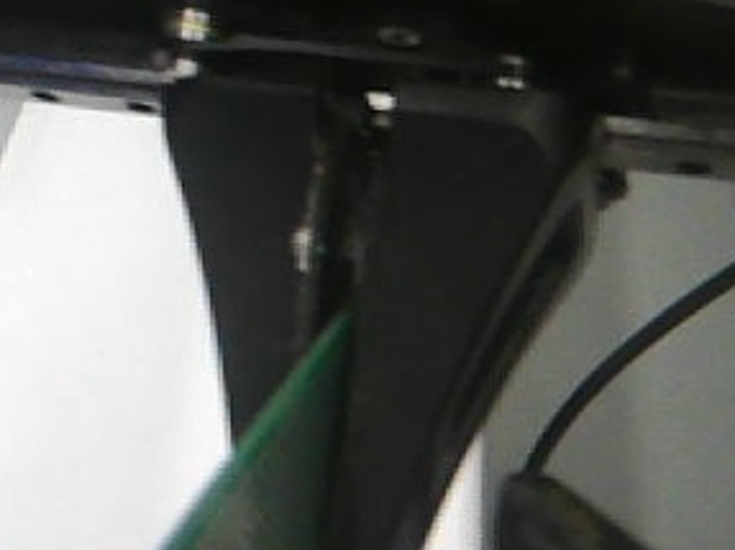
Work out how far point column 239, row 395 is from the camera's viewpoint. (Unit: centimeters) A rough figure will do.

15cm

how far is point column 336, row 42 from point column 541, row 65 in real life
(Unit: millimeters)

23mm

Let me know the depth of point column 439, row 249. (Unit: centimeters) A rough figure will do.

14cm

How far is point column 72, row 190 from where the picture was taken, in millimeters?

436mm

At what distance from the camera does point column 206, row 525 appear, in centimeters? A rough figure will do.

10cm

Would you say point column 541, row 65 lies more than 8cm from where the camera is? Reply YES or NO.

YES

